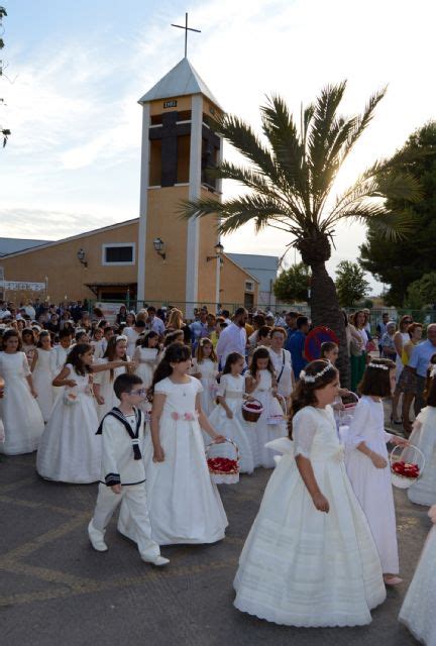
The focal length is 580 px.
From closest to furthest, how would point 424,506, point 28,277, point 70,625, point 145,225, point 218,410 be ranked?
point 70,625
point 424,506
point 218,410
point 145,225
point 28,277

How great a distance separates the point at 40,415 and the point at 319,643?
6.12m

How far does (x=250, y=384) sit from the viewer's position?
8258mm

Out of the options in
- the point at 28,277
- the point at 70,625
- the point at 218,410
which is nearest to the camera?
the point at 70,625

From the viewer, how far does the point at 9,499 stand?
632cm

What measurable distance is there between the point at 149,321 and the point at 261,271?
5337 cm

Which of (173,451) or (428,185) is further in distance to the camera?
(428,185)

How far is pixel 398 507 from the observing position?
6543 millimetres

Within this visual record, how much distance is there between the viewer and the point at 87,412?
729 cm

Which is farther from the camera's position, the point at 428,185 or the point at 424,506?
the point at 428,185

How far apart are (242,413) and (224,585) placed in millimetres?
3105

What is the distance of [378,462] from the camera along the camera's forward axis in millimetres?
4516

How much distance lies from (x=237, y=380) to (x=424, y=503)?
278 cm

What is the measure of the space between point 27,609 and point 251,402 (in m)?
4.00

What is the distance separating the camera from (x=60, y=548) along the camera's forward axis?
5066 mm

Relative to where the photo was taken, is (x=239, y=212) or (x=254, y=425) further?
(x=239, y=212)

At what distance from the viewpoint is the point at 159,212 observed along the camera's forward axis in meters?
27.5

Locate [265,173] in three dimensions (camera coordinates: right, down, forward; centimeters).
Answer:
(105, -328, 1277)

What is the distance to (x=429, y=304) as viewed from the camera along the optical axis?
27656mm

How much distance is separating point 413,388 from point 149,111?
21.5 meters

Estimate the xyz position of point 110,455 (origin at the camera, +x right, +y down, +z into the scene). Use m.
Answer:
(-0.86, 1.07, 4.68)

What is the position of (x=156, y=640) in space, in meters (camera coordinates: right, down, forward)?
(-0.39, 2.02, 3.71)

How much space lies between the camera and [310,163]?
12.5 m
